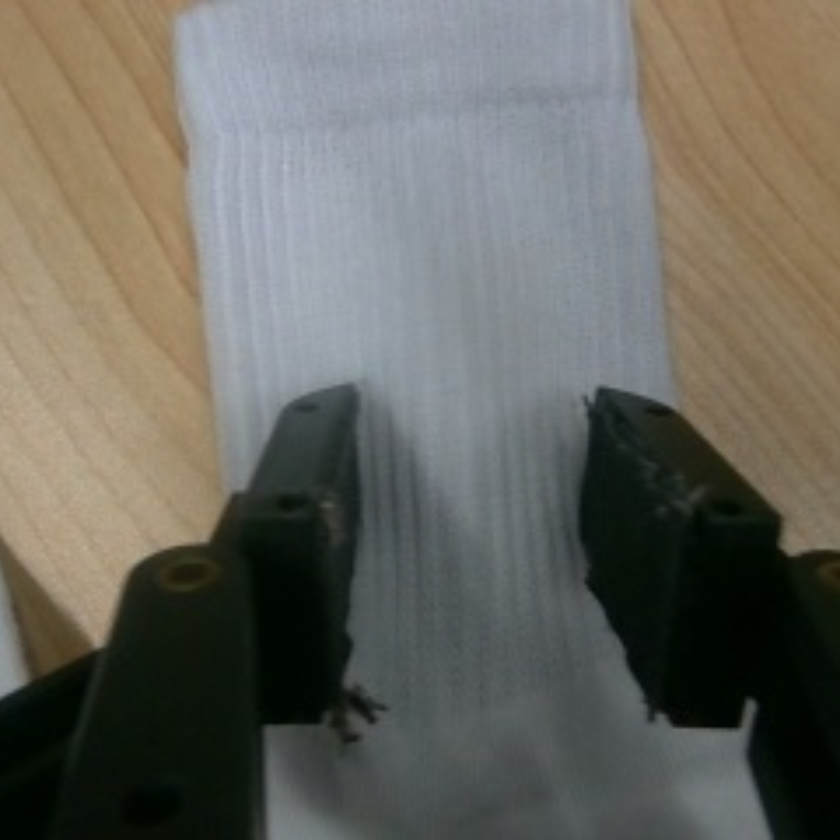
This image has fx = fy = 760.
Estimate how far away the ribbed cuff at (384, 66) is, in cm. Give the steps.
Real span ≈ 7.3 cm
Endpoints: (180, 66), (635, 66)
Span in the image = 635 - 180 = 455 px
Depth = focal length * real span / span in the image = 760 * 7.3 / 455 = 12.2 cm
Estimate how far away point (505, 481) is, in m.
0.095
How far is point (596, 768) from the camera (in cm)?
10.7
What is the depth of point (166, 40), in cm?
12.4
